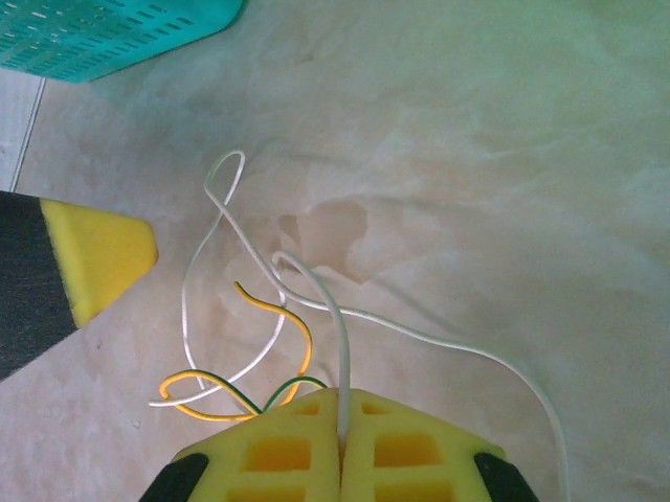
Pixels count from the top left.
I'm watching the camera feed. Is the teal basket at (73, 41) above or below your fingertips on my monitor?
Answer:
above
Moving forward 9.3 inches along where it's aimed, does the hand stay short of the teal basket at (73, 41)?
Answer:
no
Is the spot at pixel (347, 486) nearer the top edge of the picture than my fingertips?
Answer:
no
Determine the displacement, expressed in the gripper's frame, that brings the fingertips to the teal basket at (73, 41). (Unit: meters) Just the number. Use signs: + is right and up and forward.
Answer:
[-0.14, 0.08, 0.18]
